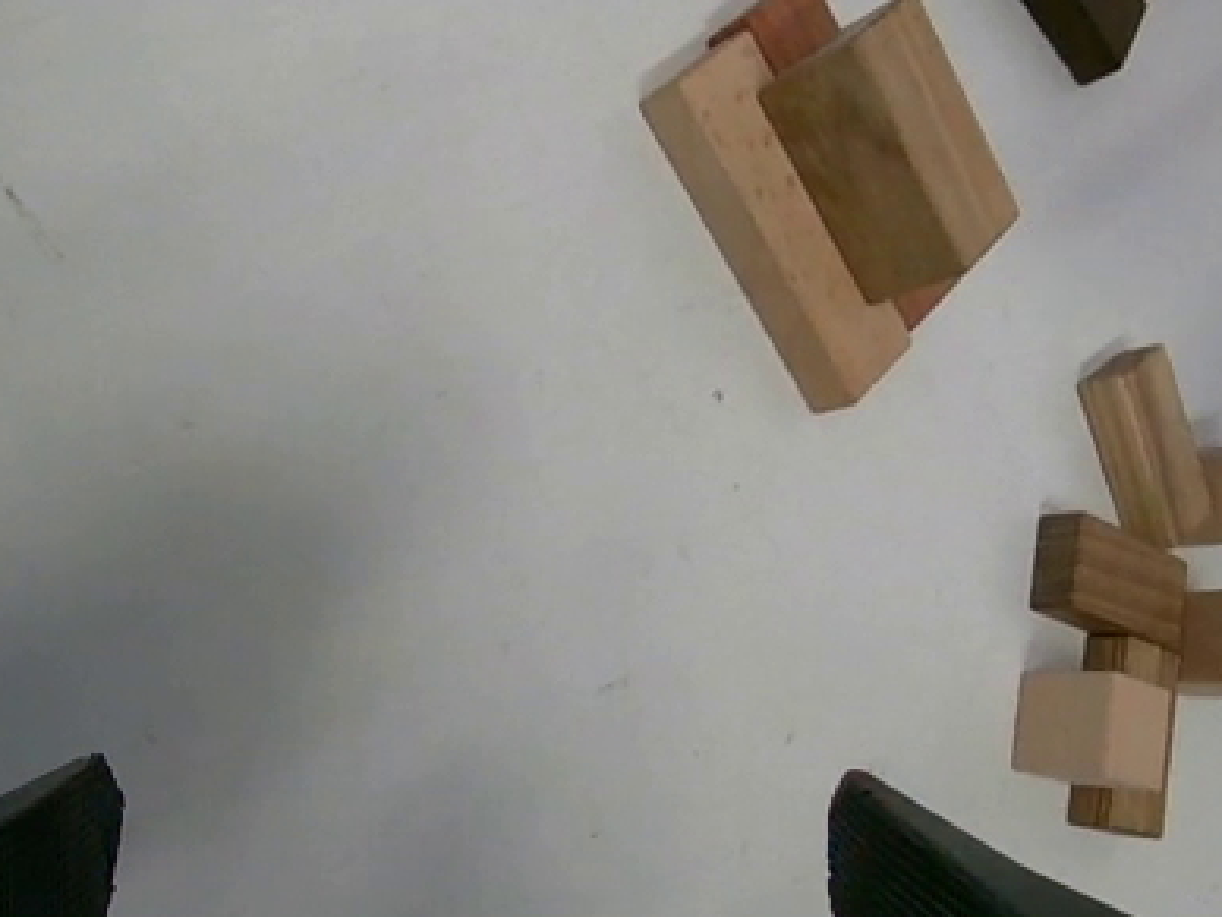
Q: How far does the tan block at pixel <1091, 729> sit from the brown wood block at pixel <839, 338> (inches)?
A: 5.2 inches
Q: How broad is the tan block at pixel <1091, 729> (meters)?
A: 0.042 meters
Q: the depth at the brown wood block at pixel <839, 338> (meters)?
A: 0.306 meters
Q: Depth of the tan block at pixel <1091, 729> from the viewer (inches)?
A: 13.5 inches
